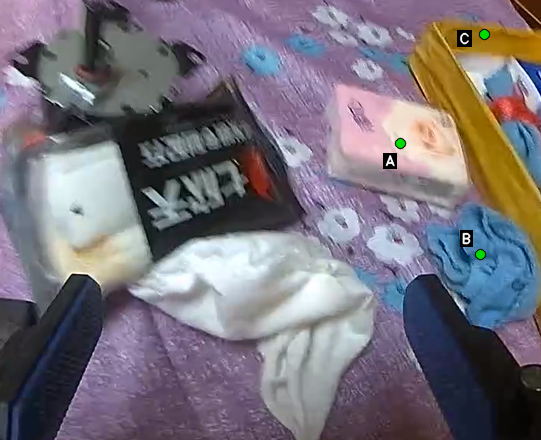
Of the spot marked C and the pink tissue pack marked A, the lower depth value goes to the pink tissue pack marked A.
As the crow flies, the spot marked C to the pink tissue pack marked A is 16 centimetres.
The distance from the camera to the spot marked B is 21 centimetres.
